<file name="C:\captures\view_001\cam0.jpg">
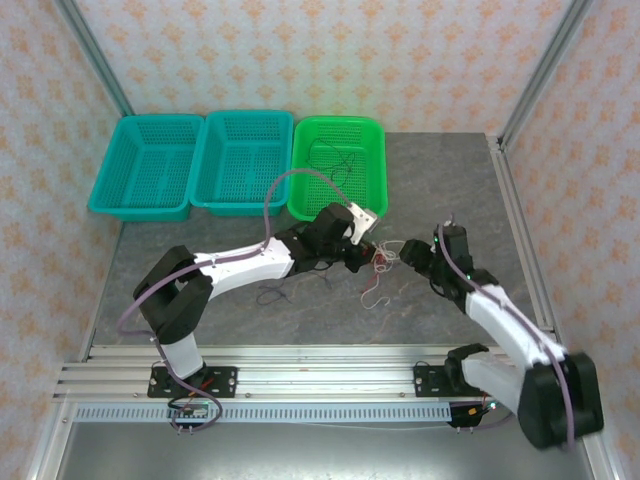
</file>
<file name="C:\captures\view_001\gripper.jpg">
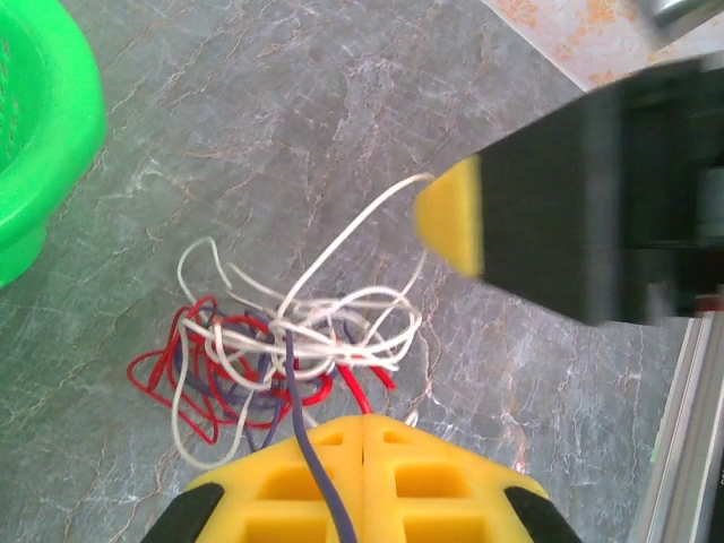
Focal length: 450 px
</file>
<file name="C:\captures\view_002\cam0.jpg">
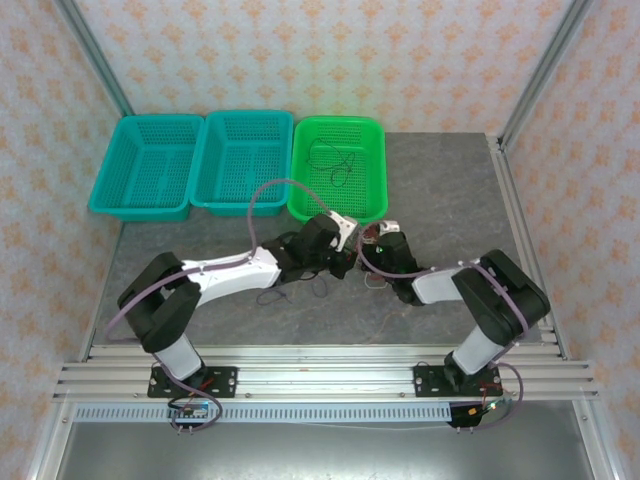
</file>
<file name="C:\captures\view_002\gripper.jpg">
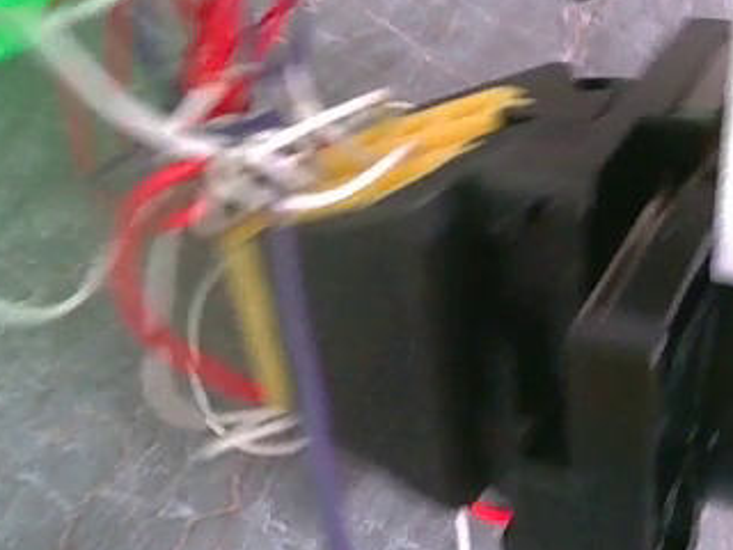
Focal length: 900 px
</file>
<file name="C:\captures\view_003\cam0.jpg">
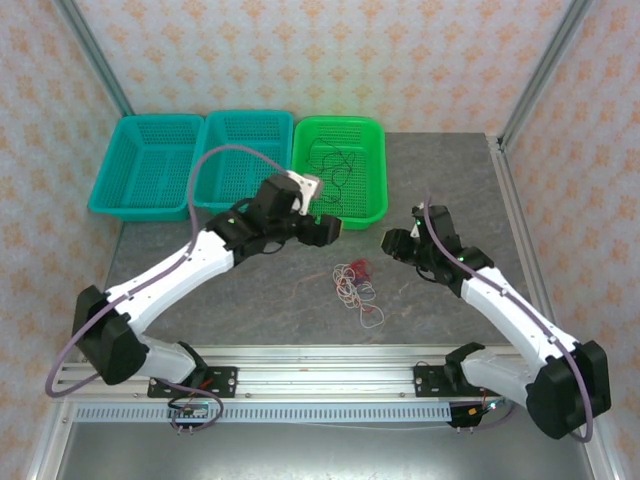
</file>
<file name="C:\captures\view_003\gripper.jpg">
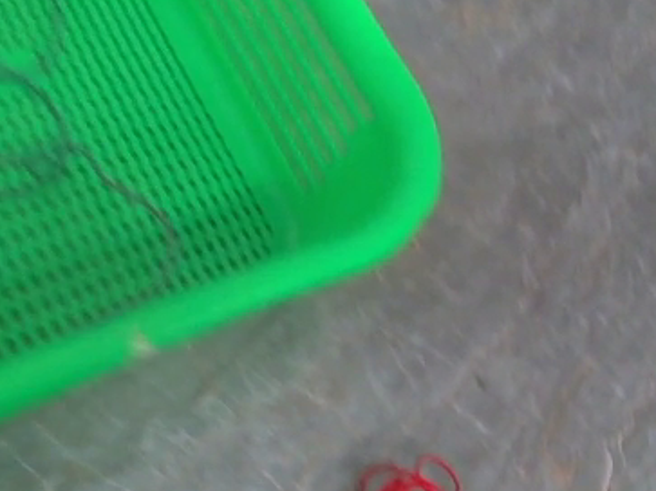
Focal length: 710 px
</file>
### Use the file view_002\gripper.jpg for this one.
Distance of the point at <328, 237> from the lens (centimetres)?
13.0

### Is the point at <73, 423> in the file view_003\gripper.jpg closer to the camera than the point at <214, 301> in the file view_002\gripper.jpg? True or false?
False.

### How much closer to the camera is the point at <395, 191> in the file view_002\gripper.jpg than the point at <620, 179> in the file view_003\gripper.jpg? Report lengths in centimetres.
33.0

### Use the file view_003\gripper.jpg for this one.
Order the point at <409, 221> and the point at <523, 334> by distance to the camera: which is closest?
point at <409, 221>

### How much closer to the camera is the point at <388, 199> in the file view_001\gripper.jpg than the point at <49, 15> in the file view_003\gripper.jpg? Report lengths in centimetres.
10.1

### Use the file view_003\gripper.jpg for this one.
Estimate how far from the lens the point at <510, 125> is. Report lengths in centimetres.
45.3

